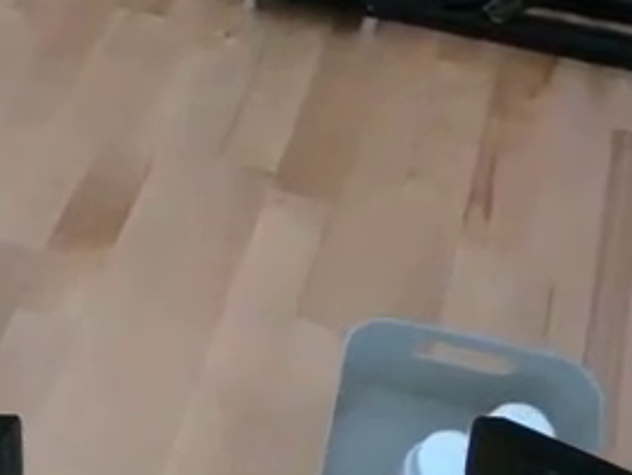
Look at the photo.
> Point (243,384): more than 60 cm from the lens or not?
No.
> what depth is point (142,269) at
54.3 cm.
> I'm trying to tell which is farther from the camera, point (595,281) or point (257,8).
Point (257,8).
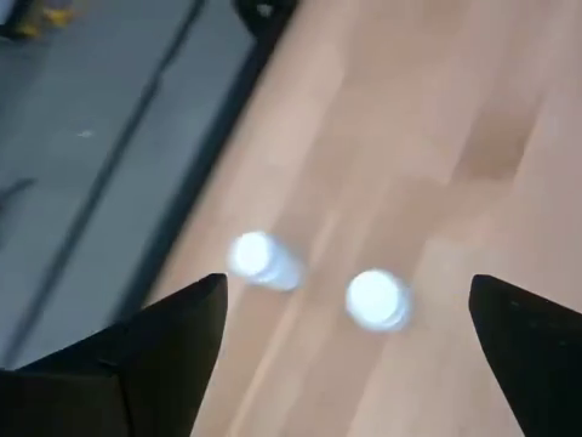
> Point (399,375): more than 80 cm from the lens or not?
No.
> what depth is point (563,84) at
33.6 cm.
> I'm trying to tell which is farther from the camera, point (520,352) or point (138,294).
Point (138,294).
